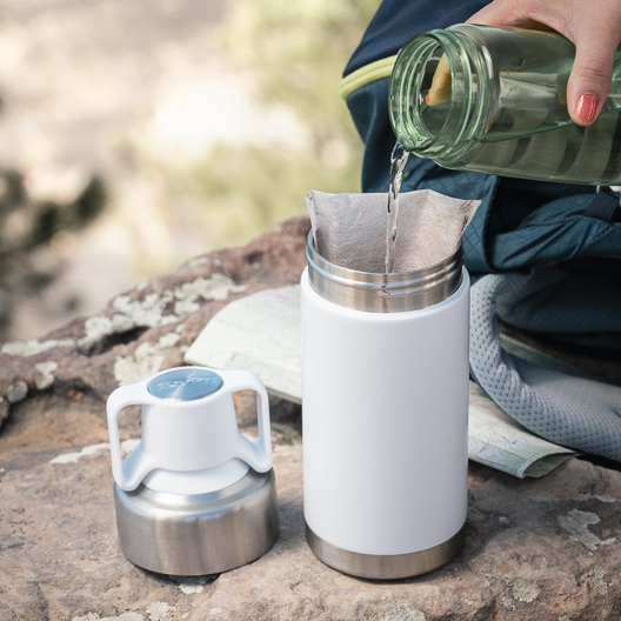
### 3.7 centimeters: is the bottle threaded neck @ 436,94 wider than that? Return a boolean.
True

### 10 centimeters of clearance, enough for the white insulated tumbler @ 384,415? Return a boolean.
True

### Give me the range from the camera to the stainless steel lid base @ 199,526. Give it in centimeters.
62.9 centimeters.

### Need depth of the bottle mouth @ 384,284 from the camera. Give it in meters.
0.577 meters.

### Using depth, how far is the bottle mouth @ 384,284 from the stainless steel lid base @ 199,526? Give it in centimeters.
16.5 centimeters.

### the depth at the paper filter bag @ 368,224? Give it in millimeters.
641 millimeters.

